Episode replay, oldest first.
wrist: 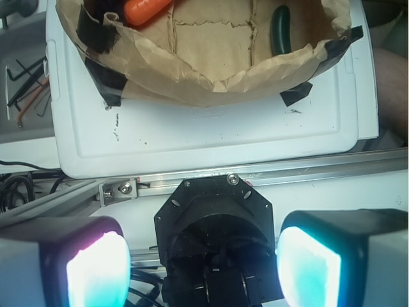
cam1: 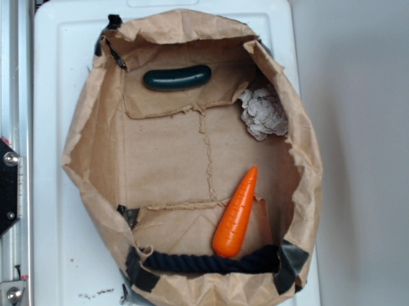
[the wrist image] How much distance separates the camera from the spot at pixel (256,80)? 15.8 centimetres.
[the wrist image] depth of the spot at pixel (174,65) 14.7 centimetres.
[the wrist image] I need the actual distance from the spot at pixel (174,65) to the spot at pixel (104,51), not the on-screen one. 5.5 centimetres.
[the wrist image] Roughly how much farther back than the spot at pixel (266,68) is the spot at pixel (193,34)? 10.4 centimetres.
